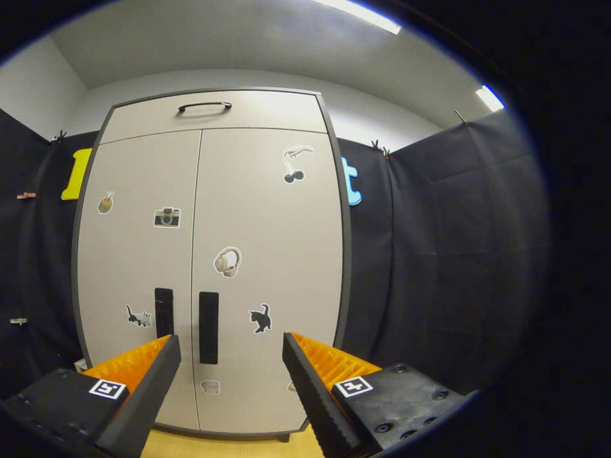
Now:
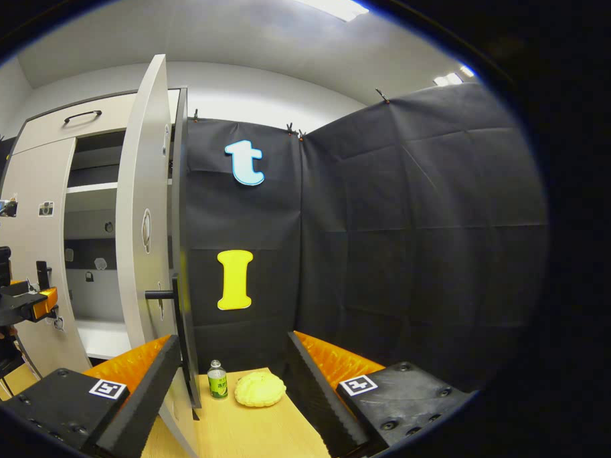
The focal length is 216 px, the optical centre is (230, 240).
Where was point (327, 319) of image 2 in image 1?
[408, 340]
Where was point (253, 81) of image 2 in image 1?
[334, 96]
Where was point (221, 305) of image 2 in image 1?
hidden
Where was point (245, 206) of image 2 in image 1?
hidden
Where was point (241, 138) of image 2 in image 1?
hidden
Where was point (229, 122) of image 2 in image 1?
hidden
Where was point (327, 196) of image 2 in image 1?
[419, 217]
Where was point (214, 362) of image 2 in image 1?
hidden
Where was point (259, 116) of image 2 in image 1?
[349, 133]
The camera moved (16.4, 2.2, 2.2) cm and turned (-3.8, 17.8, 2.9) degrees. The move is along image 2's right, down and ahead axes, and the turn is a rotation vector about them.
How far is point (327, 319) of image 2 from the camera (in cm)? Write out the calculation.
Match in image 1: (408, 340)
Lens distortion: too large to triangulate
Estimated depth ≈ 89.6 cm
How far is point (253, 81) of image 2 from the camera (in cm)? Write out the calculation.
Match in image 1: (334, 96)
Lens distortion: too large to triangulate
Estimated depth ≈ 119.0 cm
